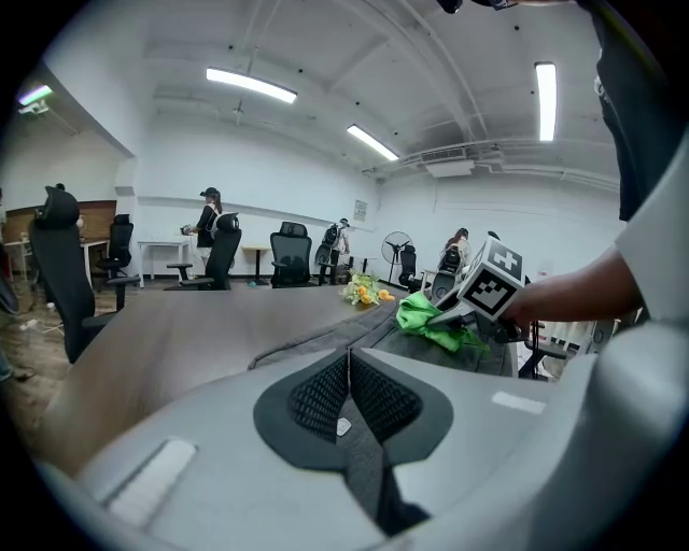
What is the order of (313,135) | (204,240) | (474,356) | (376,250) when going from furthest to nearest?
(376,250), (313,135), (204,240), (474,356)

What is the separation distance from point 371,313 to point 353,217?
4149mm

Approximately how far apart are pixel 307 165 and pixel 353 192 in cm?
139.3

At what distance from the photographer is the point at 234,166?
2320 millimetres

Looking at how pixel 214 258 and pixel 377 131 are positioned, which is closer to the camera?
pixel 214 258

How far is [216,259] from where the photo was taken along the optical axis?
1.211 m

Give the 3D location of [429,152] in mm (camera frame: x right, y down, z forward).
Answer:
(1571, -2251, 2479)

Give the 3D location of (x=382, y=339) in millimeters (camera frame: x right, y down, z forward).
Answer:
(74, 138, 307)

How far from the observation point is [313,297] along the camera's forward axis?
633 millimetres

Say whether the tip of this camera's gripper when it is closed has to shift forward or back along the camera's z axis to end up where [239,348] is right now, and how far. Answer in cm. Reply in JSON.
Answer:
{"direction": "forward", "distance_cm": 16.3}

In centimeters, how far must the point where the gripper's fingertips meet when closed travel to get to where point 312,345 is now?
17.1

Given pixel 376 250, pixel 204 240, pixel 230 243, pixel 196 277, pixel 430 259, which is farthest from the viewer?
pixel 376 250

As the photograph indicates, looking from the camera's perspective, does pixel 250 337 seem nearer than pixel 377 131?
Yes

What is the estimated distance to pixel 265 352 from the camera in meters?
0.202

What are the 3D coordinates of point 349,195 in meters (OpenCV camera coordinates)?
(0.087, -1.961, 3.986)

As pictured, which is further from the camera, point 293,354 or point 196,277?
point 196,277

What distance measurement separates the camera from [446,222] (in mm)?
3218

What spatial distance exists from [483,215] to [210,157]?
526.8 centimetres

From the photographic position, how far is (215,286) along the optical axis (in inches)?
46.17

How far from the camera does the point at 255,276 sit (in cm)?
289.6

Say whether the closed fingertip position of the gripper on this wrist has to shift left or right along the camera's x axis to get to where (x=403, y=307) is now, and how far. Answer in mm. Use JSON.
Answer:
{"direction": "right", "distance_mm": 109}

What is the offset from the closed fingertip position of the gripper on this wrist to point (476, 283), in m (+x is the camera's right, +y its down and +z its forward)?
(0.157, -0.037, 0.063)

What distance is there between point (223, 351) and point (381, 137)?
3.956 metres

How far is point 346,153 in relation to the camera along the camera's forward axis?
10.993ft

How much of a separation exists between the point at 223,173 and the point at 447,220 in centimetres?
459.8

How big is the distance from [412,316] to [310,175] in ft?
12.447

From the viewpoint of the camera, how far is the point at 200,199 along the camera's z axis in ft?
7.121
